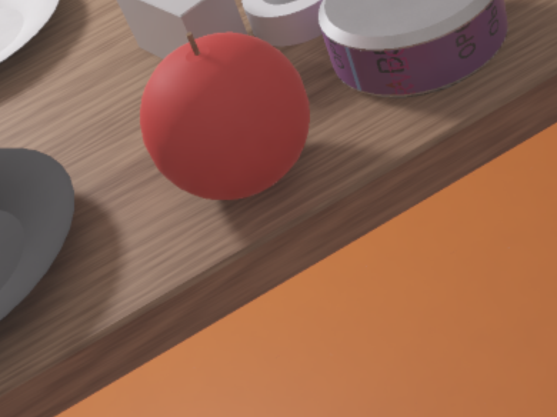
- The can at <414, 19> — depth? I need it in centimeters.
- 39.9 centimetres
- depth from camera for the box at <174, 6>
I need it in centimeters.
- 45.9 centimetres
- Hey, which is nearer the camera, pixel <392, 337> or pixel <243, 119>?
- Pixel <243, 119>
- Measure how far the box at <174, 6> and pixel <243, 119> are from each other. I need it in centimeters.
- 12.9 centimetres
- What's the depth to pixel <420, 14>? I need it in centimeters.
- 40.0 centimetres
